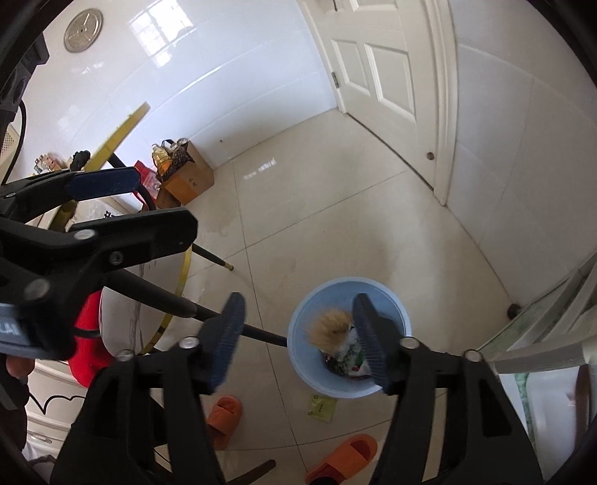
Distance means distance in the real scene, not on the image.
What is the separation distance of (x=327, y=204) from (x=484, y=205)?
61.5cm

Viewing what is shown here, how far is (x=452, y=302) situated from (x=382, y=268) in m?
0.264

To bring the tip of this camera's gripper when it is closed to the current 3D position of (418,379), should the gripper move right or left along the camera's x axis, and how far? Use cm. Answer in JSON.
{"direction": "right", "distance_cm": 4.1}

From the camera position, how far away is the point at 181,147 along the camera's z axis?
3.813 feet

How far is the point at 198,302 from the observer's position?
93.6 centimetres

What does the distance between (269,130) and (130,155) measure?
0.951m

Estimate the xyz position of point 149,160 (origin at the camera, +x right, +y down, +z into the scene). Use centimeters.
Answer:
(-97.1, -53.1, 123.9)

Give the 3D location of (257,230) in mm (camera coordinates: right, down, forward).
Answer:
(-173, -50, 1020)

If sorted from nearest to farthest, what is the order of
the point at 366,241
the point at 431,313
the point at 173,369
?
1. the point at 173,369
2. the point at 431,313
3. the point at 366,241

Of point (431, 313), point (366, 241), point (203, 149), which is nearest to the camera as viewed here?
point (431, 313)

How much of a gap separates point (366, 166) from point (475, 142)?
0.577m

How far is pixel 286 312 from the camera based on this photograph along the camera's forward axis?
2.541 ft

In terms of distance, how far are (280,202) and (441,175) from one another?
0.698 metres

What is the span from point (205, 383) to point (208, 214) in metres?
1.266

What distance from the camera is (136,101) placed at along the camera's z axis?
92.0 cm

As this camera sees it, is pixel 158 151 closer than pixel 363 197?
No

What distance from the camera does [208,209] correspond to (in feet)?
4.113

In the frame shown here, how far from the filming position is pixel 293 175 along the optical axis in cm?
111.7

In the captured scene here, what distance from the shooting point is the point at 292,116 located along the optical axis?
133.6 cm

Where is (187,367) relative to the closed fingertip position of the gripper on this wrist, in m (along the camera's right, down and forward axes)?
(-0.040, 0.009, -0.062)

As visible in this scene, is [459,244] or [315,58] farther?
[315,58]

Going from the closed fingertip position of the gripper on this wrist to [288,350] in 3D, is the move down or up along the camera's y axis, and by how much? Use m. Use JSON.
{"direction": "down", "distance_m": 0.184}

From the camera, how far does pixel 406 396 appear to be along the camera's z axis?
55 mm

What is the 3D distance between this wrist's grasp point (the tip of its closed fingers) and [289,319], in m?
0.669

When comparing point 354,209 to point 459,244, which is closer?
point 459,244

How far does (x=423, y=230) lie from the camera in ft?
2.386

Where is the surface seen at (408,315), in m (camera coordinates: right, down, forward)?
(0.341, 0.223, 0.614)
